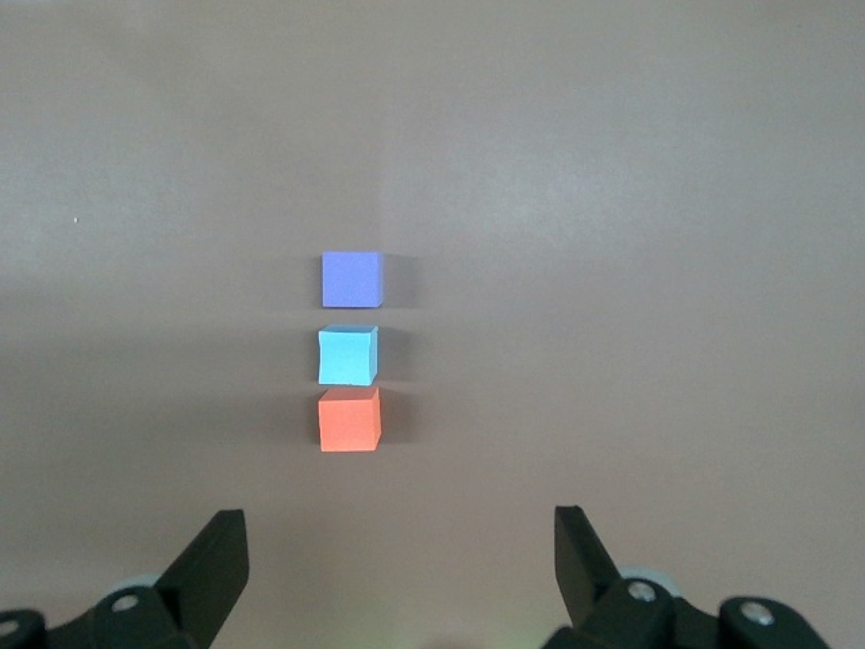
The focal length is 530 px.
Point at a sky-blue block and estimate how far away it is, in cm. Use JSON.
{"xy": [346, 345], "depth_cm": 57.9}
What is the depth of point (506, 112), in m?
0.599
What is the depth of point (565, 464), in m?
0.656
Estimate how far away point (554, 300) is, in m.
0.628
